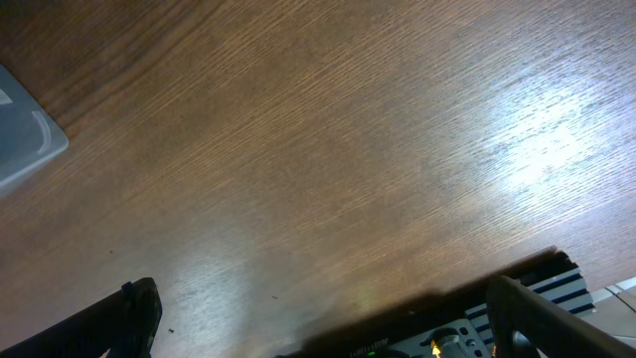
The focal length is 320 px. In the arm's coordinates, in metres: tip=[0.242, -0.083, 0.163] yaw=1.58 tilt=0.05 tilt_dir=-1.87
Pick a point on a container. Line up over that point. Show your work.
Container: at (20, 139)
Going straight down, the gripper lands at: (326, 133)
Gap right in the image ≈ -0.242 m
Gap up in the image ≈ -0.006 m
Image right, in the arm's axes = (cos(yaw), sin(yaw)) = (cos(1.58), sin(1.58)) = (-0.009, 1.000)
Image up, in the arm's axes = (-sin(yaw), cos(yaw)) = (-1.000, -0.009)
Move = gap right × image right + gap up × image up = -0.242 × (-0.009, 1.000) + (-0.006) × (-1.000, -0.009) = (0.008, -0.242) m
Target = tip + move = (0.242, -0.083) + (0.008, -0.242) = (0.250, -0.325) m
Length of the move = √(0.008² + (-0.242)²) = 0.242 m
Lined up before the move (within 0.02 m)? 0.242 ≥ 0.02, so no
